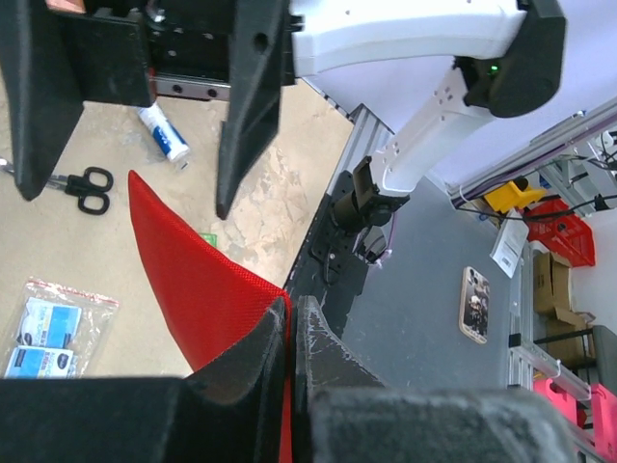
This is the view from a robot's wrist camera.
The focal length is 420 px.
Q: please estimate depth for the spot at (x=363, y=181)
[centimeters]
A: ~60.3 cm
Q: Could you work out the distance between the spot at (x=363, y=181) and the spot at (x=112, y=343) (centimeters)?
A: ~38.3 cm
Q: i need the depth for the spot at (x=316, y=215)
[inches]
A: ~27.2 in
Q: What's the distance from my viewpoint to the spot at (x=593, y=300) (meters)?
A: ~2.615 m
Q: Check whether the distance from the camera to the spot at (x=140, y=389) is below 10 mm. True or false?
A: false
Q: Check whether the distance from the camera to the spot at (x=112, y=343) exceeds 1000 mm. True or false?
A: false
